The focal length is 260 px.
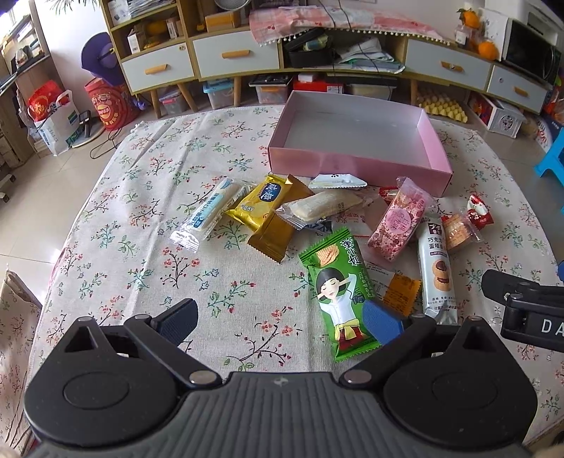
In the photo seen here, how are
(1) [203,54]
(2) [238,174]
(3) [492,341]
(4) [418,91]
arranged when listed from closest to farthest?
(3) [492,341]
(2) [238,174]
(1) [203,54]
(4) [418,91]

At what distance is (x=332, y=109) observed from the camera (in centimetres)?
43.5

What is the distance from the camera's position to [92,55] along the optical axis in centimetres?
79.3

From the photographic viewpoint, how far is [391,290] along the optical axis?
236 mm

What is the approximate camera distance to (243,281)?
0.877 ft

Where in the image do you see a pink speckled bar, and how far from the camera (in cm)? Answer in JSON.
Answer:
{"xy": [397, 220], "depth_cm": 24.9}

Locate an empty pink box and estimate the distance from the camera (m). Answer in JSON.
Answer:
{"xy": [356, 166], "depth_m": 0.313}

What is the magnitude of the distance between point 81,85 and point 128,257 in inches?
63.85

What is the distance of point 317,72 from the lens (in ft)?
3.167

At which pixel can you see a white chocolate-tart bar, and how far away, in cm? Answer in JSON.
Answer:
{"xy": [437, 271], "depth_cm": 22.5}

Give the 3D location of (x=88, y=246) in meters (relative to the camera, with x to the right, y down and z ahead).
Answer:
(-0.280, 0.010, 0.311)

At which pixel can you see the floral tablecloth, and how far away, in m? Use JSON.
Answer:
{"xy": [148, 226], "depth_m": 0.318}

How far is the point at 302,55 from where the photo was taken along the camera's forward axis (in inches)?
34.17

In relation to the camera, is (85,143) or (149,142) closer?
(149,142)

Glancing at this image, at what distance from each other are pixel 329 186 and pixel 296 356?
6.84 inches

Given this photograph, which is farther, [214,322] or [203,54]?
[203,54]

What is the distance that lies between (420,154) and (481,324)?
37.3 centimetres

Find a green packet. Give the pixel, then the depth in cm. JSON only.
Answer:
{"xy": [335, 282], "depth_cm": 21.5}

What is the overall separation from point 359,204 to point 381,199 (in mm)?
35

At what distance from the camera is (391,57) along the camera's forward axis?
843mm

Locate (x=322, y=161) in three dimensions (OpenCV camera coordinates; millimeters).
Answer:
(54, -99, 321)

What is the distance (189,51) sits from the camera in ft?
2.834

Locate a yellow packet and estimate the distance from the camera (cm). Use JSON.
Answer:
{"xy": [263, 206], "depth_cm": 29.3}
